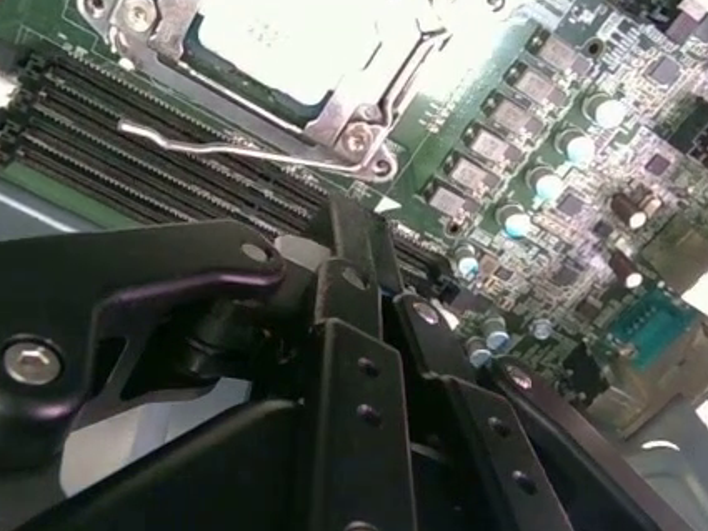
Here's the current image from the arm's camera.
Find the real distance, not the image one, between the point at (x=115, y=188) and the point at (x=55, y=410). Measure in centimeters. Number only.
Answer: 14.9
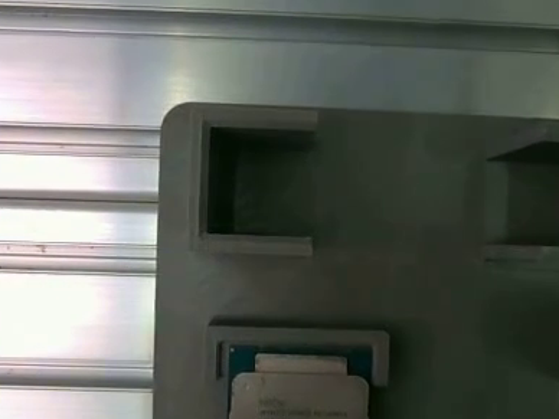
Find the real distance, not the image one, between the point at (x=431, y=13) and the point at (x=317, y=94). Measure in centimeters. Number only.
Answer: 4.8
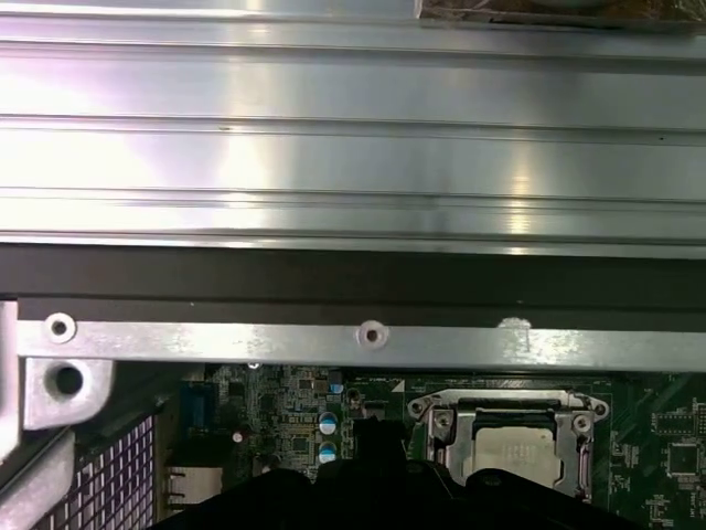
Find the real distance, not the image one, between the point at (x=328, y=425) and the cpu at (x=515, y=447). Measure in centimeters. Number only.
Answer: 9.4
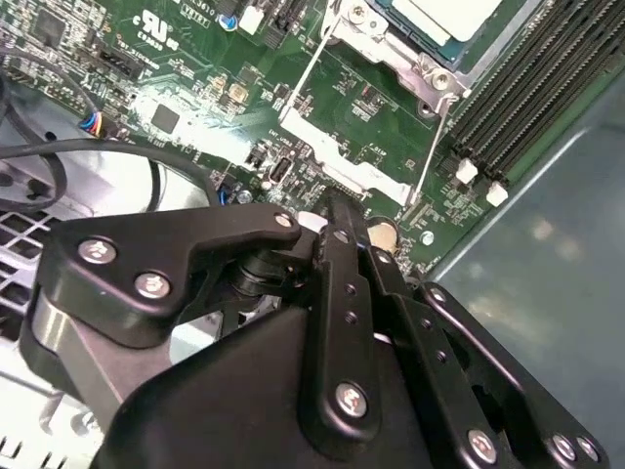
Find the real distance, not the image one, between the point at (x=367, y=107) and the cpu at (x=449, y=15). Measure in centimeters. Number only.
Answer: 5.0
